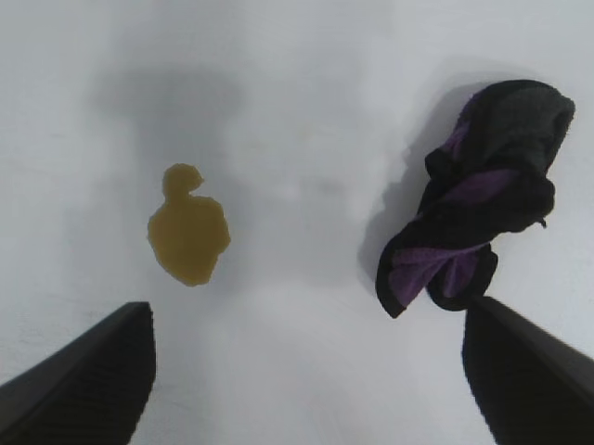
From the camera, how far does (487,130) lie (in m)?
0.240

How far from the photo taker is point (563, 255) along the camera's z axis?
269mm

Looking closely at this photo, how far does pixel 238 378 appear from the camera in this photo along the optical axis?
0.307m

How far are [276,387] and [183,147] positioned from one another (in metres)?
0.171

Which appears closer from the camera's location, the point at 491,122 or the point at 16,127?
the point at 491,122

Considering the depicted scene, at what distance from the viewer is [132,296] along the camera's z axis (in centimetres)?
32.8

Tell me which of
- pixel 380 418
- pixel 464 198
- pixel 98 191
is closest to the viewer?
pixel 464 198

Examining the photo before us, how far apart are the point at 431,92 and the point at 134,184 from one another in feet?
0.682

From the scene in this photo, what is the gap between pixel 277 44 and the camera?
0.318m

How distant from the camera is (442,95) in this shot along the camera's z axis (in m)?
0.291

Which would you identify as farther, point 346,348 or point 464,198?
point 346,348

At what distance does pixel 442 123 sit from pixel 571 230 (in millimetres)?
94

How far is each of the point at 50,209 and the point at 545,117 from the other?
0.325 meters

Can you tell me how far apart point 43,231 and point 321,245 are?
0.671 ft

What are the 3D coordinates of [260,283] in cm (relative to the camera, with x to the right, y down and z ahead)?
(-2.6, 4.6, 30.9)

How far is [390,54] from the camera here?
300 millimetres

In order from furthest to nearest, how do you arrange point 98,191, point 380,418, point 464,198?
point 98,191, point 380,418, point 464,198

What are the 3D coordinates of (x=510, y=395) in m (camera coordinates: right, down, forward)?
(0.043, 0.038, 0.099)

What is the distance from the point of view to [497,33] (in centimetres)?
28.5

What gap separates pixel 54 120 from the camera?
352mm

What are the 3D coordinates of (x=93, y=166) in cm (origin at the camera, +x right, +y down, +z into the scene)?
(-14.8, -3.3, 34.2)

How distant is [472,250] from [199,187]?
17.9 centimetres

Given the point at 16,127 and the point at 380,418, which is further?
the point at 16,127
